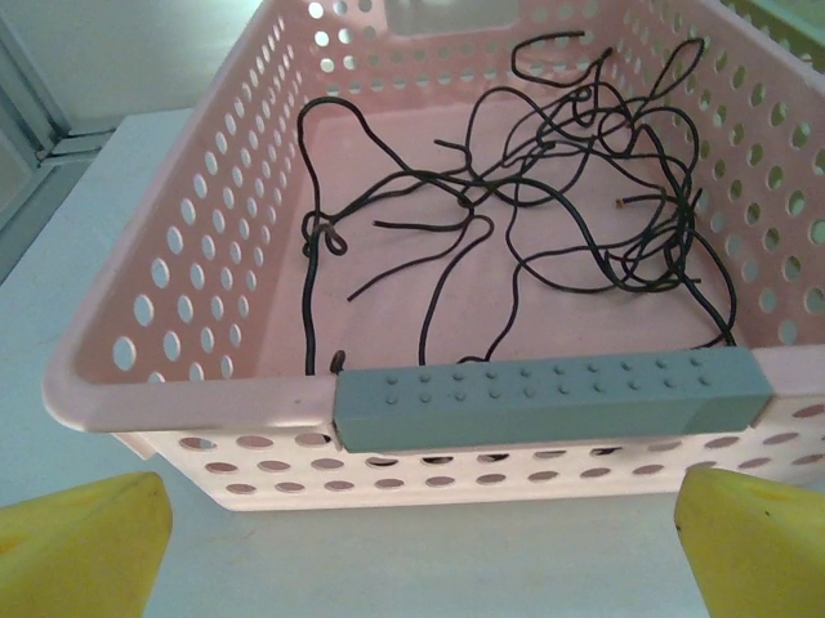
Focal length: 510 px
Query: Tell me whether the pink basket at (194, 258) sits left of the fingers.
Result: yes
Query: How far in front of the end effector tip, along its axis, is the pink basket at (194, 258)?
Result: 0.087 metres
